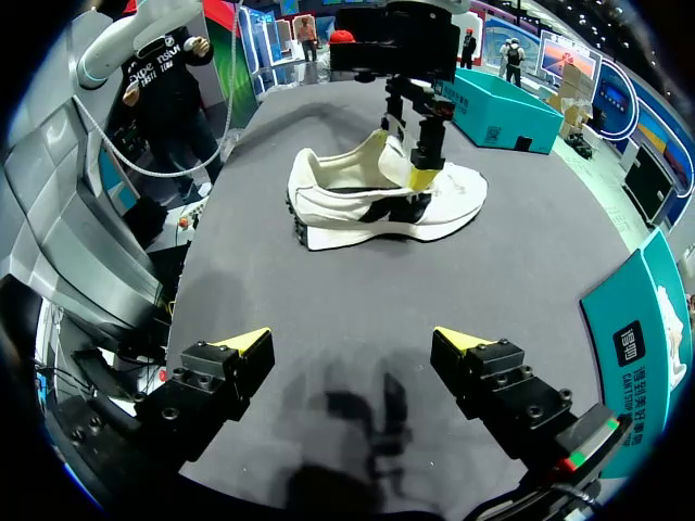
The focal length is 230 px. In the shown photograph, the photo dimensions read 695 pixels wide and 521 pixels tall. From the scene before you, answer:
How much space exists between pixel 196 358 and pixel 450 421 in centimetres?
23.2

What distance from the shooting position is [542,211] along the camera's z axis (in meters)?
0.328

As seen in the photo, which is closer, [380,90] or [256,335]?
[256,335]

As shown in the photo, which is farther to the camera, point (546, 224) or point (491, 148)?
point (491, 148)

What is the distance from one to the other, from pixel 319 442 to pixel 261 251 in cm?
25.5

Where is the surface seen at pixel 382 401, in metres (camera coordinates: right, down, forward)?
(0.030, 0.150, 0.192)

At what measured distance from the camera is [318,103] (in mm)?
652

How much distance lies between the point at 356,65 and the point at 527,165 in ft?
1.657

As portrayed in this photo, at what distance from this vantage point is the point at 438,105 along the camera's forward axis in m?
0.147

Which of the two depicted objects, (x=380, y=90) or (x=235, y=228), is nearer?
(x=235, y=228)

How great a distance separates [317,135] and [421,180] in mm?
378

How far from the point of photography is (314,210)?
10.11 inches

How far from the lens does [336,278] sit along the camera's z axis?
10.92 inches

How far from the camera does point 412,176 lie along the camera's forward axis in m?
0.224

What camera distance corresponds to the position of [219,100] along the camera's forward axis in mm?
2809

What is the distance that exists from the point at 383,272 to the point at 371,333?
0.077 metres

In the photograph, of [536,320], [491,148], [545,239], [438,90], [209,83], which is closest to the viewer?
[536,320]

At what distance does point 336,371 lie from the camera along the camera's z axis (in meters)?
0.213

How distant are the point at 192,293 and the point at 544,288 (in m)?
0.509

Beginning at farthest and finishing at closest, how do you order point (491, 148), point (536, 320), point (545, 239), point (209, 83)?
point (209, 83)
point (491, 148)
point (545, 239)
point (536, 320)

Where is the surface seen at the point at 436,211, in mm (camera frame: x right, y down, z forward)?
(106, -50, 278)

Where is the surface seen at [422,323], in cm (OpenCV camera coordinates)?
(7.8, 8.2, 23.7)

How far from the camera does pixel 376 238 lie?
1.019 ft
